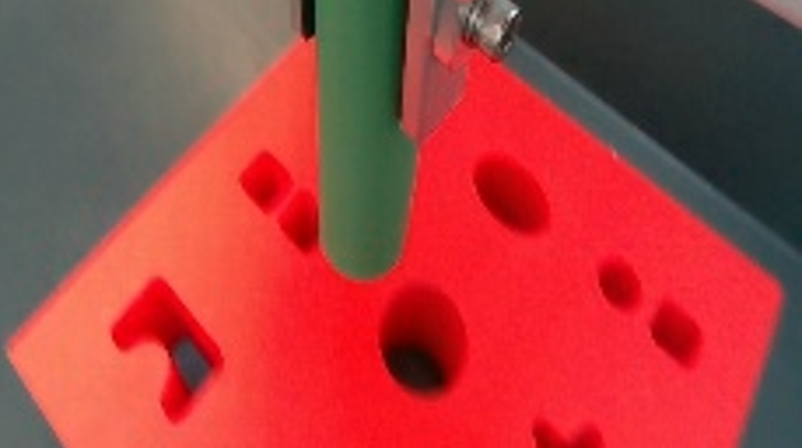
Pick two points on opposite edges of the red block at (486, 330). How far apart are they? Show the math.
Physical size ≈ 30.4 cm
Opposite edges: (22, 330), (772, 330)
Size in pixels = 772 - 22 = 750 px
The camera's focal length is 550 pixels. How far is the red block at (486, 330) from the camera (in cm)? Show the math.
Depth = focal length × physical size / size in pixels = 550 × 30.4 / 750 = 22.3 cm
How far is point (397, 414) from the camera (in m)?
0.20
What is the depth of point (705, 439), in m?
0.20
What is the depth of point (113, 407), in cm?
20.3
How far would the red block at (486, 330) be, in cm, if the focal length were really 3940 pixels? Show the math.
Depth = focal length × physical size / size in pixels = 3940 × 30.4 / 750 = 159.7 cm
